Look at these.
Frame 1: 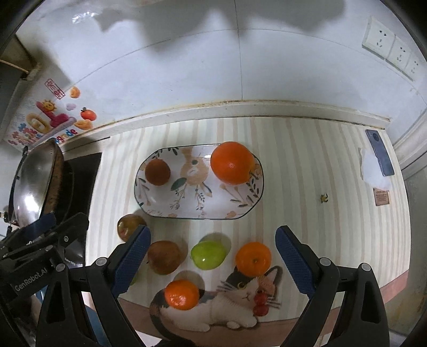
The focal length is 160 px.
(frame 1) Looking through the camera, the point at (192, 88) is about 33.2 cm away.
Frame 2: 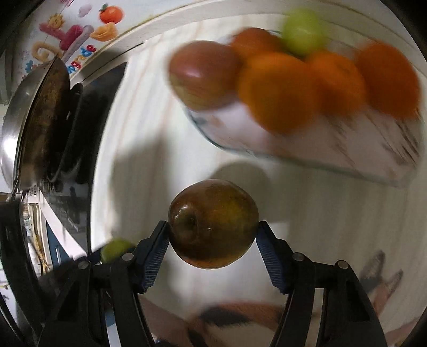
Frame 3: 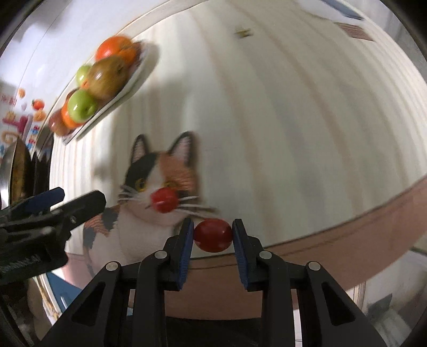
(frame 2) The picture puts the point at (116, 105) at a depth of 23.7 cm.
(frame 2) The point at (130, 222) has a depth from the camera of 20.1 cm.
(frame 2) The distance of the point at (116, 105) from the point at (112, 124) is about 3.8 cm.
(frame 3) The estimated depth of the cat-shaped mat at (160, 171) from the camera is 17.5 cm.
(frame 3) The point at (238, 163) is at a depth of 15.0 cm.
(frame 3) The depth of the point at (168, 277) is 6.2 cm.
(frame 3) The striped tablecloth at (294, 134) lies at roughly 13.6 cm from the camera.
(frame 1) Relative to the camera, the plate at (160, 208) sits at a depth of 33.2 cm.
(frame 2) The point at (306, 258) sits 6.7 cm from the camera.
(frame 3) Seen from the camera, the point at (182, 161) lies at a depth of 16.8 cm.
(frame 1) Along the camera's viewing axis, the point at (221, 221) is 31.8 cm out.
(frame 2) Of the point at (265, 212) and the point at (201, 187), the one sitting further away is the point at (265, 212).
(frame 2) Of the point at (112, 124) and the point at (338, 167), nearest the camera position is the point at (338, 167).
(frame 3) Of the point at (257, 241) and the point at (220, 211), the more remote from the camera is the point at (220, 211).
